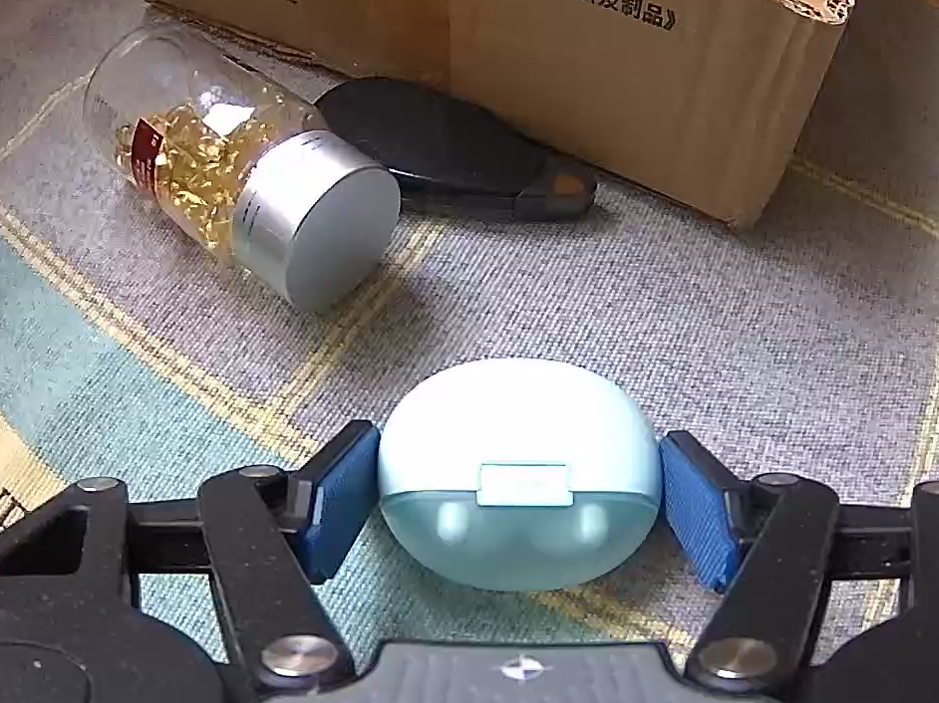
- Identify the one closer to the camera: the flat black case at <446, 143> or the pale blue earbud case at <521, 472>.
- The pale blue earbud case.
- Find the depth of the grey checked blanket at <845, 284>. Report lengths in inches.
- 7.9 inches.
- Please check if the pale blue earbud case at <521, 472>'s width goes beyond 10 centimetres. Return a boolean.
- False
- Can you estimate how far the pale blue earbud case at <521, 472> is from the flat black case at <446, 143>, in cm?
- 11.2 centimetres.
